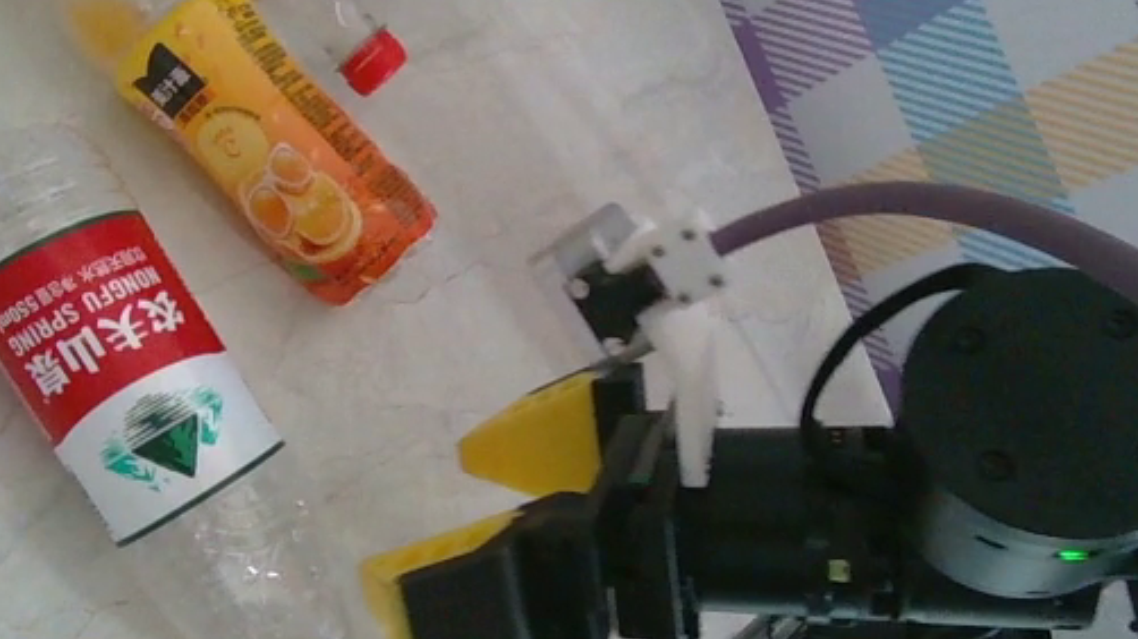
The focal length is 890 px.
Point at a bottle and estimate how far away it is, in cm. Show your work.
Position in the image: (187, 48)
Endpoints: (140, 110), (252, 5)
Apparent size = √((252 - 140)² + (110 - 5)²) = 154 px
True size ≈ 5.9 cm
Distance = focal length × true size / apparent size = 890 × 5.9 / 154 = 34.1 cm
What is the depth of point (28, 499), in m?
0.292
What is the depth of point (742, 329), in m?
0.624
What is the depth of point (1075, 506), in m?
0.163
